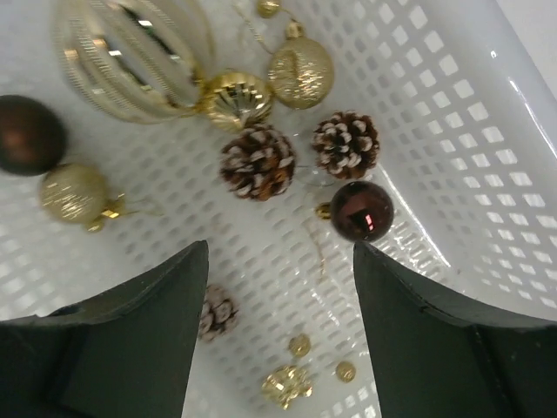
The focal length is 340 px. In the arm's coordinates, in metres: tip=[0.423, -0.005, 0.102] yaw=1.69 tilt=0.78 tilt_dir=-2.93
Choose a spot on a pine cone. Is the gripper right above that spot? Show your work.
Pine cone: at (345, 143)
Going straight down, the gripper lands at: (291, 224)
Gap right in the picture ≈ 0.031 m
Gap up in the picture ≈ 0.049 m
Picture right, in the arm's axes = (cos(yaw), sin(yaw)) = (cos(1.69), sin(1.69)) = (-0.119, 0.993)
Picture up, in the arm's axes = (-sin(yaw), cos(yaw)) = (-0.993, -0.119)
Move = gap right * picture right + gap up * picture up = 0.031 * (-0.119, 0.993) + 0.049 * (-0.993, -0.119) = (-0.052, 0.025) m
Target = tip + move = (0.423, -0.005) + (-0.052, 0.025) = (0.371, 0.020) m
Length of the move = sqrt((-0.052)^2 + 0.025^2) = 0.058 m
Lined up (within 0.02 m)? 0.058 >= 0.02, so no
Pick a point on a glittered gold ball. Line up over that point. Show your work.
Glittered gold ball: at (74, 189)
Going straight down, the gripper lands at: (291, 224)
Gap right in the picture ≈ -0.126 m
Gap up in the picture ≈ 0.024 m
Picture right, in the arm's axes = (cos(yaw), sin(yaw)) = (cos(1.69), sin(1.69)) = (-0.119, 0.993)
Picture up, in the arm's axes = (-sin(yaw), cos(yaw)) = (-0.993, -0.119)
Move = gap right * picture right + gap up * picture up = -0.126 * (-0.119, 0.993) + 0.024 * (-0.993, -0.119) = (-0.009, -0.128) m
Target = tip + move = (0.423, -0.005) + (-0.009, -0.128) = (0.414, -0.133) m
Length of the move = sqrt((-0.009)^2 + (-0.128)^2) = 0.128 m
Lined up already (within 0.02 m)? 0.128 >= 0.02, so no
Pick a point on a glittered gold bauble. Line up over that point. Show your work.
Glittered gold bauble: at (300, 69)
Going straight down, the gripper lands at: (291, 224)
Gap right in the picture ≈ 0.007 m
Gap up in the picture ≈ 0.088 m
Picture right, in the arm's axes = (cos(yaw), sin(yaw)) = (cos(1.69), sin(1.69)) = (-0.119, 0.993)
Picture up, in the arm's axes = (-sin(yaw), cos(yaw)) = (-0.993, -0.119)
Move = gap right * picture right + gap up * picture up = 0.007 * (-0.119, 0.993) + 0.088 * (-0.993, -0.119) = (-0.088, -0.004) m
Target = tip + move = (0.423, -0.005) + (-0.088, -0.004) = (0.335, -0.009) m
Length of the move = sqrt((-0.088)^2 + (-0.004)^2) = 0.088 m
Lined up already (within 0.02 m)? 0.088 >= 0.02, so no
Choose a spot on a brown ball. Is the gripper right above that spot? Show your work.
Brown ball: at (33, 137)
Going straight down, the gripper lands at: (291, 224)
Gap right in the picture ≈ -0.142 m
Gap up in the picture ≈ 0.054 m
Picture right, in the arm's axes = (cos(yaw), sin(yaw)) = (cos(1.69), sin(1.69)) = (-0.119, 0.993)
Picture up, in the arm's axes = (-sin(yaw), cos(yaw)) = (-0.993, -0.119)
Move = gap right * picture right + gap up * picture up = -0.142 * (-0.119, 0.993) + 0.054 * (-0.993, -0.119) = (-0.037, -0.147) m
Target = tip + move = (0.423, -0.005) + (-0.037, -0.147) = (0.386, -0.152) m
Length of the move = sqrt((-0.037)^2 + (-0.147)^2) = 0.152 m
Lined up (within 0.02 m)? 0.152 >= 0.02, so no
